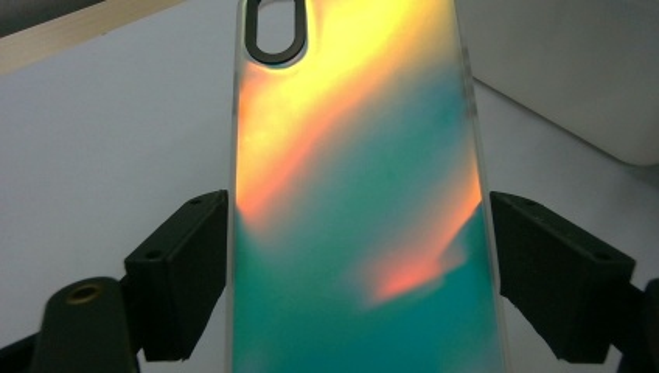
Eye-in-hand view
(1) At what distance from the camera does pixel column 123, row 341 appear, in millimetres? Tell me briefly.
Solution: The estimated depth of pixel column 123, row 341 from the camera is 50mm.
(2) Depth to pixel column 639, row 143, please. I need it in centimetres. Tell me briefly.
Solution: The camera is separated from pixel column 639, row 143 by 21.1cm.
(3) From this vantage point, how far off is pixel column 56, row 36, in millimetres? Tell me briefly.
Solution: Pixel column 56, row 36 is at a depth of 329mm.
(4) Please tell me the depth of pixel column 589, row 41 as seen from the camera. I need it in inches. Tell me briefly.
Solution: From the viewpoint of this photo, pixel column 589, row 41 is 7.8in away.
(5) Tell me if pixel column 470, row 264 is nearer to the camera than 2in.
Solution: No
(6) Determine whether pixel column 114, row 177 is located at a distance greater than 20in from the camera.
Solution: No
